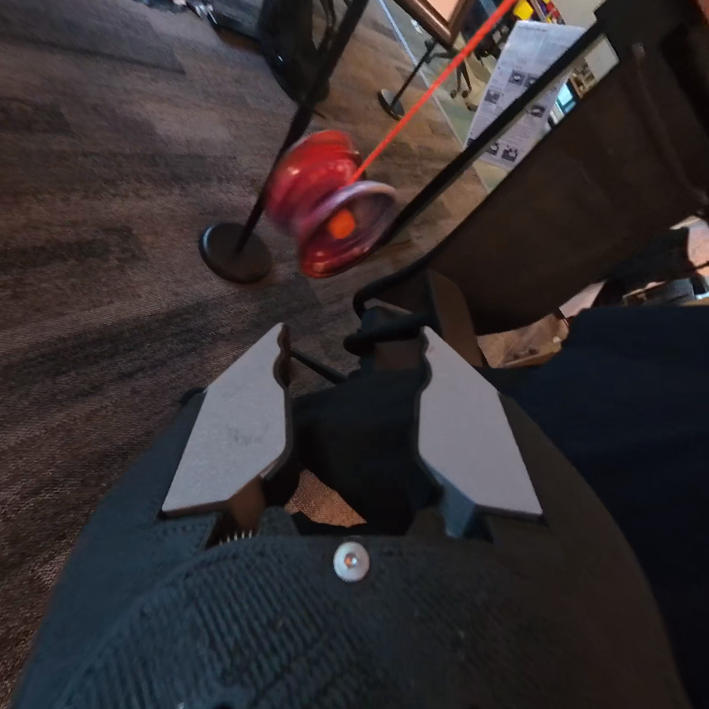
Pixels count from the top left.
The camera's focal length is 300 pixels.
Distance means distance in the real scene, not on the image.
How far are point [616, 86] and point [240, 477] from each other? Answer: 610 millimeters
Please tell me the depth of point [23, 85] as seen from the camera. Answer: 861 millimeters
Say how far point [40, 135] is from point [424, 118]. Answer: 2628 millimeters
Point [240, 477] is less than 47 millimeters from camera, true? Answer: no
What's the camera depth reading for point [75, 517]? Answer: 659 millimeters
